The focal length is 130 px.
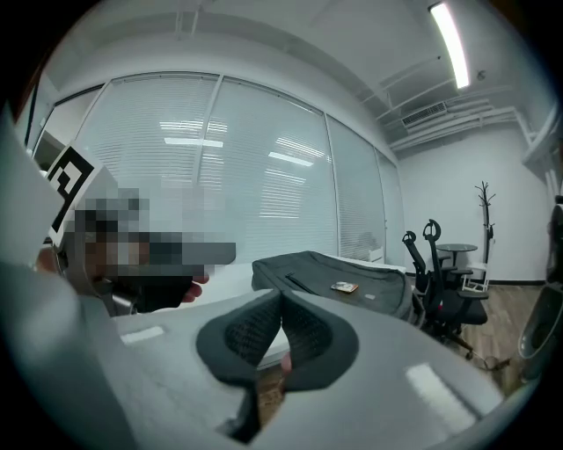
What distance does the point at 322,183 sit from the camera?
1078 mm

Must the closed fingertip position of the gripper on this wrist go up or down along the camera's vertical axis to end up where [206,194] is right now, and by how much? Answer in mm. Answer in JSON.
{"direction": "up", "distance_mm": 220}

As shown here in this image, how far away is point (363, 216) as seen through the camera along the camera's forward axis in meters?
1.347

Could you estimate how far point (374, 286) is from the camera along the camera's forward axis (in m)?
0.295

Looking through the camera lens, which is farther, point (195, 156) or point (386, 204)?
point (386, 204)

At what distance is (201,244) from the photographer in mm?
97

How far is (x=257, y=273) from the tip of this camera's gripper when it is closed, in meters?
0.283

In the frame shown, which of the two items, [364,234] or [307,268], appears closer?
[307,268]

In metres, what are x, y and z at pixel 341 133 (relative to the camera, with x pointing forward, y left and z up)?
(1.309, -0.703, 1.081)

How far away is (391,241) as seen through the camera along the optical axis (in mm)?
1712

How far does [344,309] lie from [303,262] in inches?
16.82

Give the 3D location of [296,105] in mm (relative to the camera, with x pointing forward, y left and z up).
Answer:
(1035, -142, 1158)

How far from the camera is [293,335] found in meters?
0.079

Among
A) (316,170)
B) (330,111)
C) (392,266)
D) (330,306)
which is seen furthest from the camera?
(330,111)

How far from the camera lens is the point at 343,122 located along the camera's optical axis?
4.386 ft

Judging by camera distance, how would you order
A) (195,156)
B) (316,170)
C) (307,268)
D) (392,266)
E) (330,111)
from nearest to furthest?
(307,268) → (392,266) → (195,156) → (316,170) → (330,111)

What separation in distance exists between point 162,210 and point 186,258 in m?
0.740

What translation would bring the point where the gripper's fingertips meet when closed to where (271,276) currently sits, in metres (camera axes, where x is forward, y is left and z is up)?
(0.254, 0.024, -0.095)

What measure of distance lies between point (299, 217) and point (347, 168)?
86.5cm

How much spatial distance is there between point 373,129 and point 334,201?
197.8cm

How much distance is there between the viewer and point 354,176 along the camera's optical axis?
1316 mm

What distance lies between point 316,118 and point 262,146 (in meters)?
0.793

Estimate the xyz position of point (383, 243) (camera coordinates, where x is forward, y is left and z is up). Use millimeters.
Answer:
(1580, -1421, -273)

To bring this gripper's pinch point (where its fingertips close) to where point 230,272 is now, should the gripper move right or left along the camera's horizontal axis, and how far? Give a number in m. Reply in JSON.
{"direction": "left", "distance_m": 0.238}

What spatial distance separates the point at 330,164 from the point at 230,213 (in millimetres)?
994

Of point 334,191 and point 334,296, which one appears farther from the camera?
point 334,191

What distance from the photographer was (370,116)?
6.031ft
